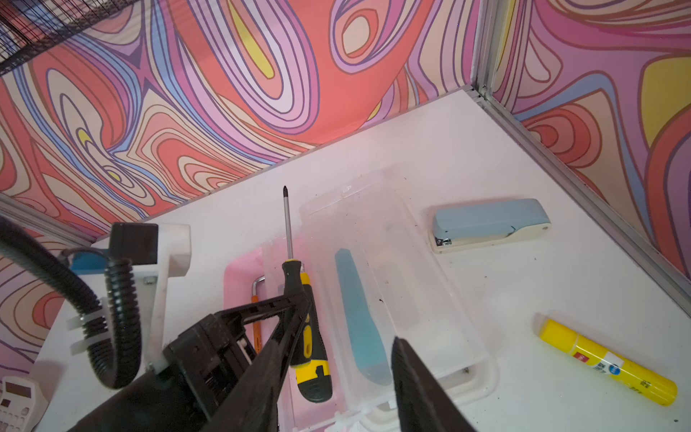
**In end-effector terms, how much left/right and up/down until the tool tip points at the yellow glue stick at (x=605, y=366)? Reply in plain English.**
Move the gripper 28.4 centimetres to the right and 15.4 centimetres down.

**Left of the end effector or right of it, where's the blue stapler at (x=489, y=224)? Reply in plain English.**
The answer is right.

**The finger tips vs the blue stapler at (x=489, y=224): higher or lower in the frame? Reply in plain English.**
In the frame, the finger tips appear lower than the blue stapler at (x=489, y=224).

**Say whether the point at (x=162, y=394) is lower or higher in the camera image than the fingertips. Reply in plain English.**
The point at (x=162, y=394) is lower in the camera image.

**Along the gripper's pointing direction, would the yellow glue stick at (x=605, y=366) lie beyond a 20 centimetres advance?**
no

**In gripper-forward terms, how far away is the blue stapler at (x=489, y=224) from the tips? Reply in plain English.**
22.5 centimetres along the approach axis.

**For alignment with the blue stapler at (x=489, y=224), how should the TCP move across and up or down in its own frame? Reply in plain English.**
In the end effector's frame, pointing the fingers straight at the blue stapler at (x=489, y=224) calls for a shift of 22.0 centimetres to the right and 7.1 centimetres down.

